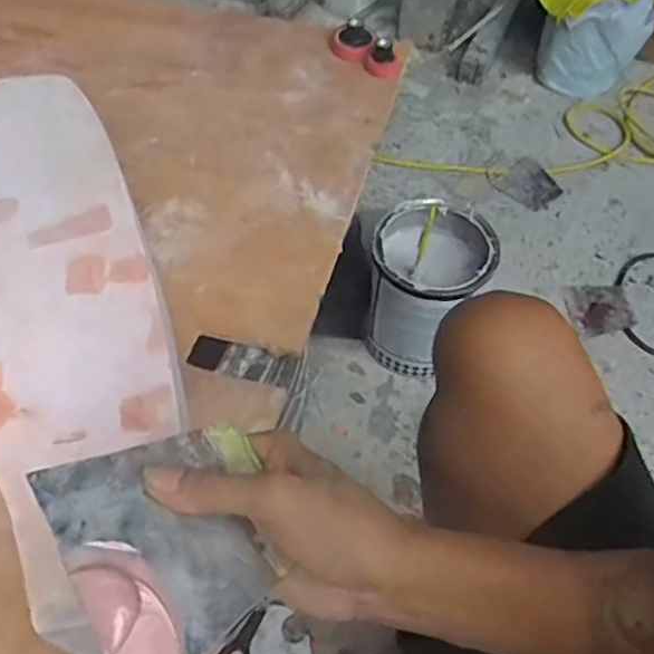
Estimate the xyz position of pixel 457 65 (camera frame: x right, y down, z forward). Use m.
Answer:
(0.257, -0.518, 1.259)

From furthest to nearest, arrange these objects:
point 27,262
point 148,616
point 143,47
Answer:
point 143,47 > point 27,262 > point 148,616

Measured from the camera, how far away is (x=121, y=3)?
0.975 meters

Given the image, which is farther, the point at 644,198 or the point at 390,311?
the point at 644,198

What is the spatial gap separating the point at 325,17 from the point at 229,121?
73.4 centimetres

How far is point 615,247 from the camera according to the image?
1068 millimetres

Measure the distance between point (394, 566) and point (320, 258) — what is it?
43.7cm

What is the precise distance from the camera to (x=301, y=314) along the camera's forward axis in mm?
671

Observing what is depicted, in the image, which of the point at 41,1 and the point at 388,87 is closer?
the point at 388,87

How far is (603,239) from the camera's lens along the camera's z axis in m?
1.066

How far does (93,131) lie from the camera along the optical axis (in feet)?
2.049

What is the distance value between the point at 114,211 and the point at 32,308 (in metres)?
0.115

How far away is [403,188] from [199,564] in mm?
927

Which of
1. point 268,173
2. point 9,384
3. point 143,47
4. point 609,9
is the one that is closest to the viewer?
point 9,384

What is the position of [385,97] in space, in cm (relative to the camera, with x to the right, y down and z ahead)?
(7.7, -30.2, 84.1)

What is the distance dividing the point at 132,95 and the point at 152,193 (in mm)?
165

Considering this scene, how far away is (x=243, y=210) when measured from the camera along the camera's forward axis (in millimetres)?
750

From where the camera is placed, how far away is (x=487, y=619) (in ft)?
1.098

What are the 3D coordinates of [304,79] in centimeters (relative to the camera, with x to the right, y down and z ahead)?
(-3.1, -34.1, 88.4)

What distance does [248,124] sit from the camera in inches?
32.36

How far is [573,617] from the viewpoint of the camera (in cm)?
33.5

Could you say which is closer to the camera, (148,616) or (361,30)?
(148,616)

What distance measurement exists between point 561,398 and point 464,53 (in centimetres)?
102.4
